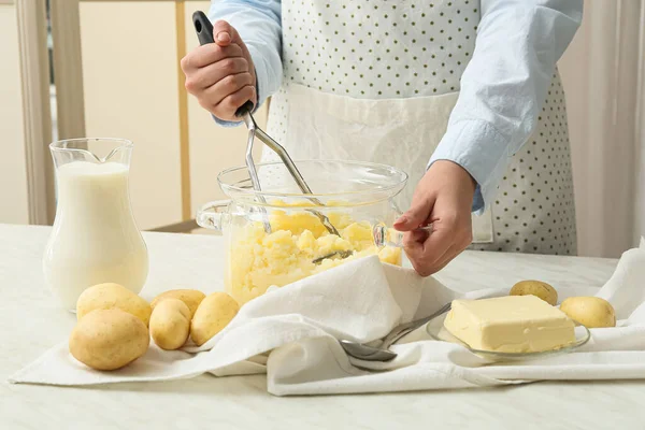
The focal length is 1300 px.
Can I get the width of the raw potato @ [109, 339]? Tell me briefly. The raw potato @ [109, 339] is approximately 0.06 metres in width.
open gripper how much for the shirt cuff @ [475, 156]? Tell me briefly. The physical width of the shirt cuff @ [475, 156] comes out to 0.10 metres.
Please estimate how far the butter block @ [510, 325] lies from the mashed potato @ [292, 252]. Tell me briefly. Between the butter block @ [510, 325] and the mashed potato @ [292, 252], the distance is 0.26 metres.
